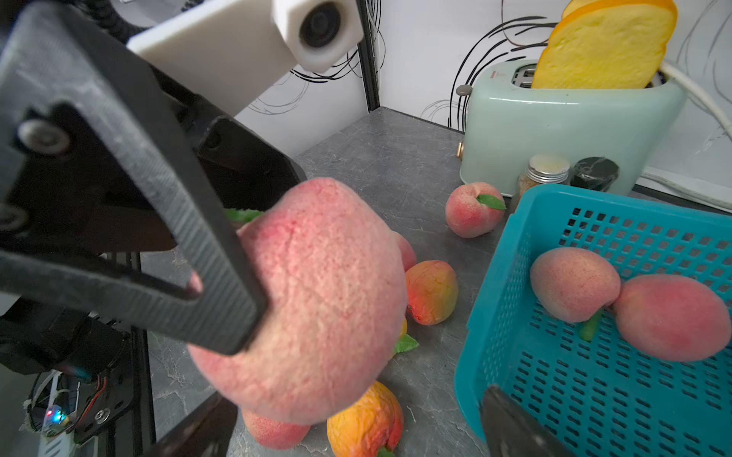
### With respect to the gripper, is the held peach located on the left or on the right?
left

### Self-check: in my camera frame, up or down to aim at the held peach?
up

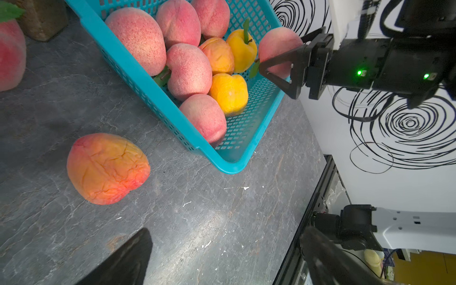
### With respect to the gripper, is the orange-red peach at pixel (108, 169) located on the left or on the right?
left

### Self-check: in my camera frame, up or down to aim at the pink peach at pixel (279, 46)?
up

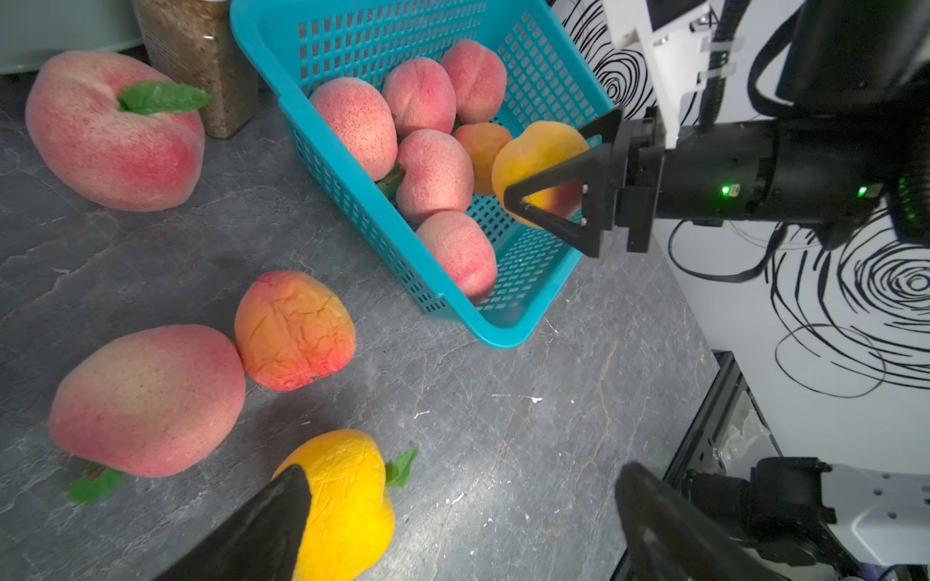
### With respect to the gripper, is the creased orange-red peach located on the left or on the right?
left

